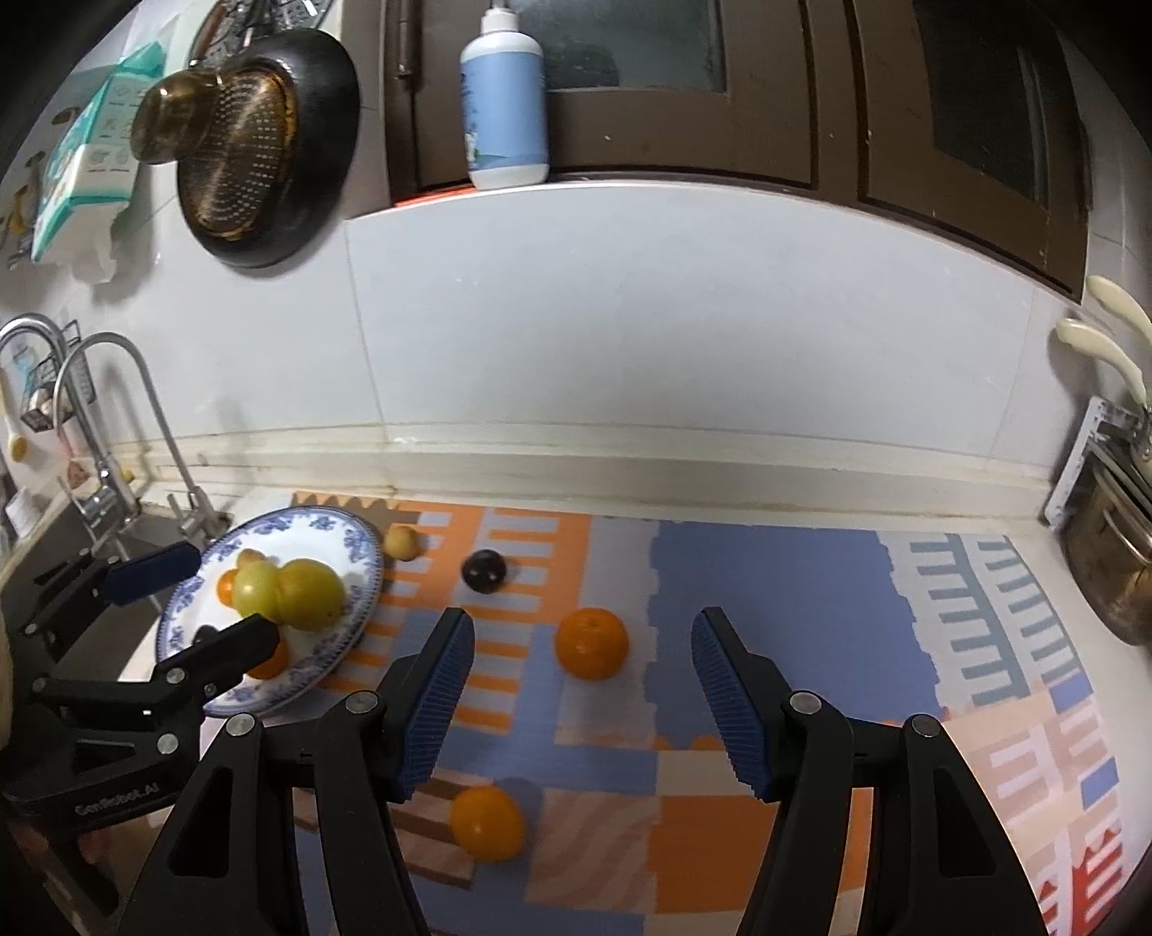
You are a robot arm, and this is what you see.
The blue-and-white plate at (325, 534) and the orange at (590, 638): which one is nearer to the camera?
orange
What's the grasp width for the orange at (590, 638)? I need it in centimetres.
3.9
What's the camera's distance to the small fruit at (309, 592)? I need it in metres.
0.230
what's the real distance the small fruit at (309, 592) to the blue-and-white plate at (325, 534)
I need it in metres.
0.109
